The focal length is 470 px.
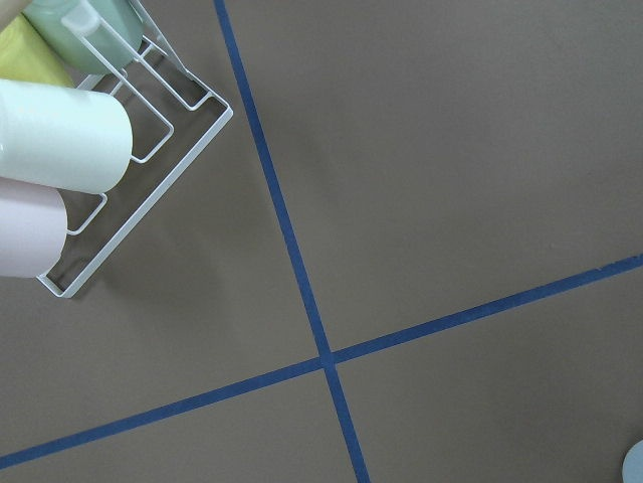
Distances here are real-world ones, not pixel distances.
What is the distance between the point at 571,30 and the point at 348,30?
0.200 metres

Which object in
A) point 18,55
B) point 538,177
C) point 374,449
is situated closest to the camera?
point 18,55

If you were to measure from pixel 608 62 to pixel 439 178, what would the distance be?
182 millimetres

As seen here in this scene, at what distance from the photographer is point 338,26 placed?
1.441ft

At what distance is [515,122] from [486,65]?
0.059 metres

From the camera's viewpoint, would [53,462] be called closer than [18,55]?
No

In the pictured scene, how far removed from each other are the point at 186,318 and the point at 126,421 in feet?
0.325

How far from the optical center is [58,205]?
1.096ft

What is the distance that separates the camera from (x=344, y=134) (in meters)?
0.421

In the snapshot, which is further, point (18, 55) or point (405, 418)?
point (405, 418)

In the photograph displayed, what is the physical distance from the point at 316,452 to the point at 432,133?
11.31 inches

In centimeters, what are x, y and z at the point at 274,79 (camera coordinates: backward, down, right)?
(-43.6, -15.3, -4.4)

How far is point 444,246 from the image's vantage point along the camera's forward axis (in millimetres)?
396

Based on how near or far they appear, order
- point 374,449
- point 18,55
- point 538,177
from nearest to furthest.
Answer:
point 18,55 < point 374,449 < point 538,177

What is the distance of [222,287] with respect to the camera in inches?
16.05

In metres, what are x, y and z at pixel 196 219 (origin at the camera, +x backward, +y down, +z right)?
(-0.420, -0.022, -0.113)

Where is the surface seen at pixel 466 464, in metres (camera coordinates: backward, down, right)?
(-0.366, 0.173, 0.114)

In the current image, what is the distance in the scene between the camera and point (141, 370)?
402mm

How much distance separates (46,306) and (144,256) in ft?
0.326

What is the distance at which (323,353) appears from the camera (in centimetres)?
39.0

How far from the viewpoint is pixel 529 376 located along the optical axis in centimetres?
37.3

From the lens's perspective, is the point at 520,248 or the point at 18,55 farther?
the point at 520,248

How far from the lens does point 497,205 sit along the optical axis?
1.305ft
